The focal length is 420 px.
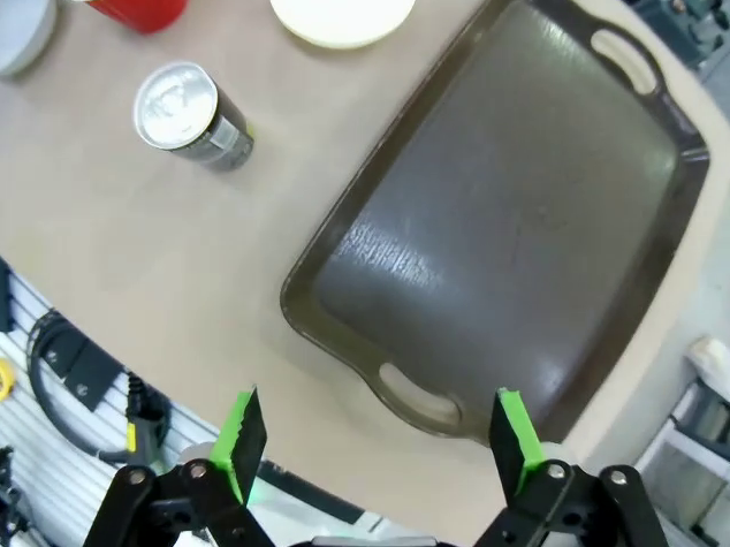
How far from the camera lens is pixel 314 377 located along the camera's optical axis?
0.34 metres

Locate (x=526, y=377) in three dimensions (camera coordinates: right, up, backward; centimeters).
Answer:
(14.7, -9.4, -35.3)

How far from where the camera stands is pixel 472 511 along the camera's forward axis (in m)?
0.37

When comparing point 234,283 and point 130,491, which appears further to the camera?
point 234,283

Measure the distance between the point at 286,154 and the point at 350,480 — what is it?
293 millimetres

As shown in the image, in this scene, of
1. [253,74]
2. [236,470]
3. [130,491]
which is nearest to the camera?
[130,491]

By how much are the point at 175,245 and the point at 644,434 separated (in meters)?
1.89

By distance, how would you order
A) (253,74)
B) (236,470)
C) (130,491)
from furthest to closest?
1. (253,74)
2. (236,470)
3. (130,491)

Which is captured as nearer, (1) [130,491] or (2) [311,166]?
(1) [130,491]

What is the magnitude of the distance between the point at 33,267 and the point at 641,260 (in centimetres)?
59.6

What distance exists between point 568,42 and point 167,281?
16.87 inches

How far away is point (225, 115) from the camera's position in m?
0.23

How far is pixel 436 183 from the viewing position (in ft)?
1.09

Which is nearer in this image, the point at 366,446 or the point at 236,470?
the point at 236,470

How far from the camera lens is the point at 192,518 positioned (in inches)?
3.43

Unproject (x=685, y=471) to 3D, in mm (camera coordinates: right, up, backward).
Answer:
(1593, -978, -1466)

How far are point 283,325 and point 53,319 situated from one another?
36.9 centimetres

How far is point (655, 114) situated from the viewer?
0.34 metres

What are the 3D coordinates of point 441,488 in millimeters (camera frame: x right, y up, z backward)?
(73, -207, -361)

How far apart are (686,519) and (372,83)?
261.1 centimetres

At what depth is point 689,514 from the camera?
1506mm

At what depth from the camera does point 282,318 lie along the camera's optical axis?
337mm

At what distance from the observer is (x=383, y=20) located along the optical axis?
0.892 feet
